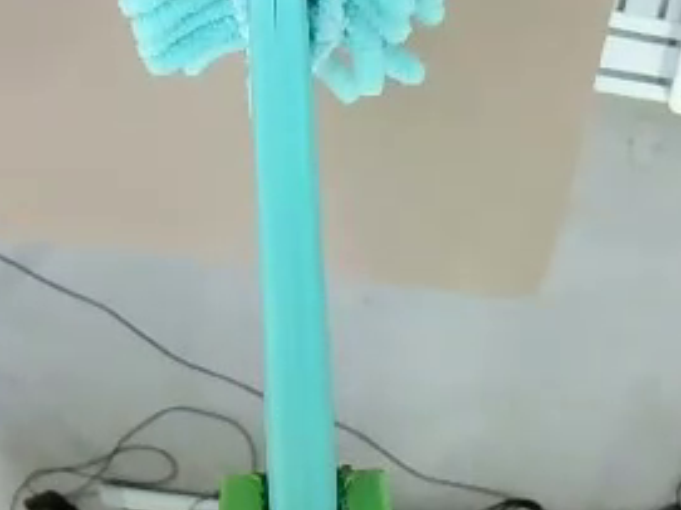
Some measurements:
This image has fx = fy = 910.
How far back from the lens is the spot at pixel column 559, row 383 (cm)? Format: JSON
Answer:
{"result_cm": 173.4}
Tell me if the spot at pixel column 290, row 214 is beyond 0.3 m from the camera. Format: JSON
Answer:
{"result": false}
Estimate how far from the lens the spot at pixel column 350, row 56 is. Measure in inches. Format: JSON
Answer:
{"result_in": 7.3}
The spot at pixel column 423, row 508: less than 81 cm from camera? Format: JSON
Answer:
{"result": false}
